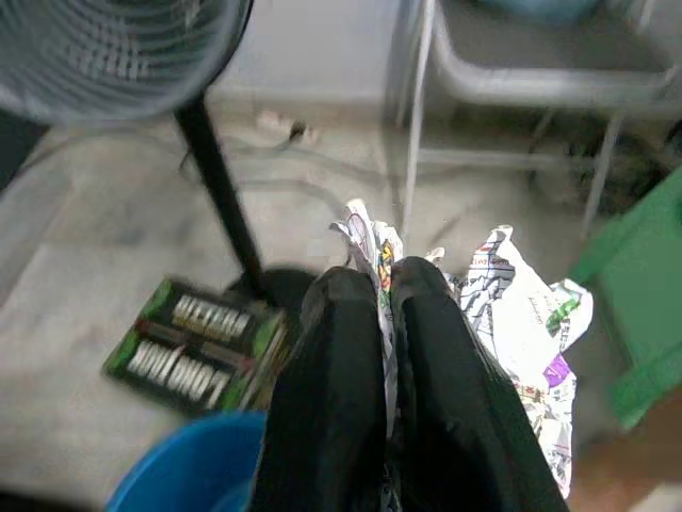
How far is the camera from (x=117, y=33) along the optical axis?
0.927 ft

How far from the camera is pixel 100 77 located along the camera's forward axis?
0.30 metres

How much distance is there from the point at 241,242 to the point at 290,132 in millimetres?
581

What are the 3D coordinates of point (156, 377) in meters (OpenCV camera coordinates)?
(-0.274, 0.182, 0.632)

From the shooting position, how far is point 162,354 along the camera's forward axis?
649 mm

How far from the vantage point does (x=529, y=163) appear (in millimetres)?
877

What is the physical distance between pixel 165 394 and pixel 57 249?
51.2cm

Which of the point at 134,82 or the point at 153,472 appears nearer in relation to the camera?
the point at 134,82

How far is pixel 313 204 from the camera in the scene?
974 mm

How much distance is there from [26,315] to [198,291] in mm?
414

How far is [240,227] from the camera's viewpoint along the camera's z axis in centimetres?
59.3

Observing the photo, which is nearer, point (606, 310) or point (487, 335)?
point (487, 335)

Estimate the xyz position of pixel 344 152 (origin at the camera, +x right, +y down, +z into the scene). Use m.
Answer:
(0.007, -0.253, 1.075)

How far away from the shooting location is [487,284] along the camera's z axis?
0.352ft

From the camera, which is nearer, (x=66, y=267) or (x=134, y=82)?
(x=134, y=82)

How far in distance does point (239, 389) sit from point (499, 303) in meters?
0.56

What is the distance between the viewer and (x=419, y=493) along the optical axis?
0.208ft

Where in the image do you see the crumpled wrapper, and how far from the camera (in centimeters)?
(510, 309), 10.3 centimeters
